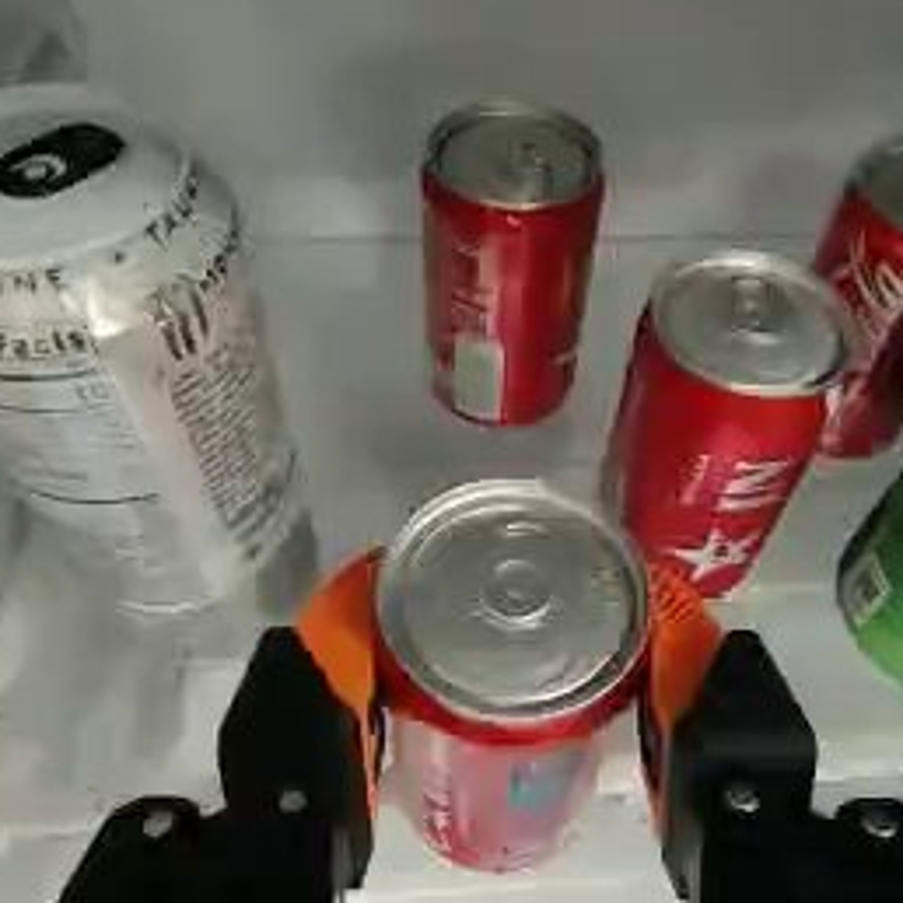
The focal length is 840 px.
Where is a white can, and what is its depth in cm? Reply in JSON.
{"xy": [71, 278], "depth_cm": 14.2}
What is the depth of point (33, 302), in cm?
14.2
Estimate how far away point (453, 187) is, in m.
0.246
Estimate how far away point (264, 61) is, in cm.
34.4
